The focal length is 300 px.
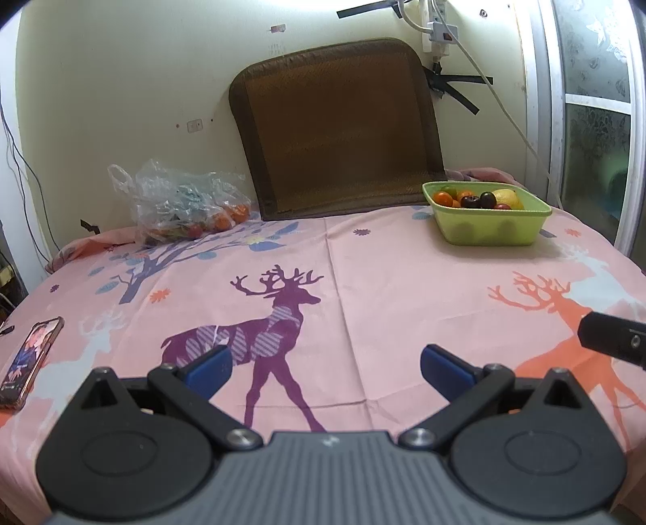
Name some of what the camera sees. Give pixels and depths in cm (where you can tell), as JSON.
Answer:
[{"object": "yellow fruit", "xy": [505, 197], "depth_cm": 34.7}, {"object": "brown woven mat", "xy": [339, 133], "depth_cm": 53.5}, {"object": "clear plastic bag", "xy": [182, 206]}, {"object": "phone", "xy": [30, 362]}, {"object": "green basket", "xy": [491, 230], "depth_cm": 33.6}]

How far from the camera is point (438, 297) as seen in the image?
27.7 centimetres

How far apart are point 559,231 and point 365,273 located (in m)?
0.33

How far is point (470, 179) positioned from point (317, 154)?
33.1cm

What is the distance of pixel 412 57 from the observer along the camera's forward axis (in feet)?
1.52

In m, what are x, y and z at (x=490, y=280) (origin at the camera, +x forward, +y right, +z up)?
(0.289, 0.170, -0.003)

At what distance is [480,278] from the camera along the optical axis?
29.3 centimetres

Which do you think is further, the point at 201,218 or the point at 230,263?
the point at 201,218

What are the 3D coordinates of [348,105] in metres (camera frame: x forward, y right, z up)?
(0.508, 0.034, 0.328)

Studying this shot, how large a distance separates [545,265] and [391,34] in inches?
20.30

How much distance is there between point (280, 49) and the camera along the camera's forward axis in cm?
45.4

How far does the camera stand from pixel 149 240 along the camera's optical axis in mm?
510

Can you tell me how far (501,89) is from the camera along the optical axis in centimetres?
50.5

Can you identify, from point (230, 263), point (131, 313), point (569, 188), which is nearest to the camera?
point (131, 313)

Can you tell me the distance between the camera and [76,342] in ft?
0.86

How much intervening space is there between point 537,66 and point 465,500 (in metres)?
0.79

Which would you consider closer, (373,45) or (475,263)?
(475,263)

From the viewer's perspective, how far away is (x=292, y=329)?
0.26 metres
